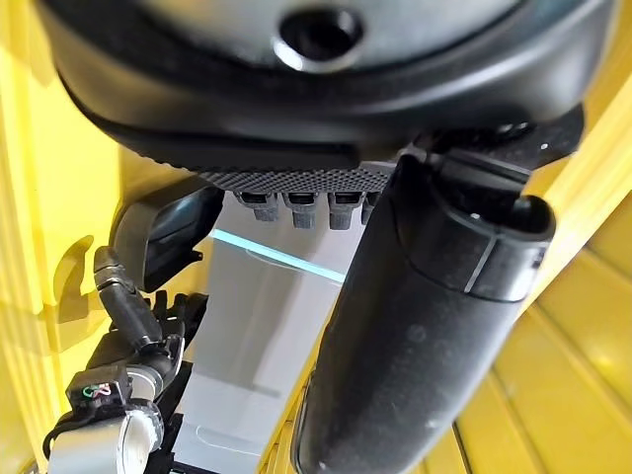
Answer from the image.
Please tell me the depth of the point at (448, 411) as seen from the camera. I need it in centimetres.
about 8.0 centimetres
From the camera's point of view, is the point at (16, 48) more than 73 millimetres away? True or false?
true
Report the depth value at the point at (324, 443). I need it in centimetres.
about 9.0 centimetres
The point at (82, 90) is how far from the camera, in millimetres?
about 61 millimetres
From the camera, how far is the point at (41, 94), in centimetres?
about 20.0 centimetres
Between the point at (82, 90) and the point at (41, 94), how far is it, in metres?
about 0.213 metres
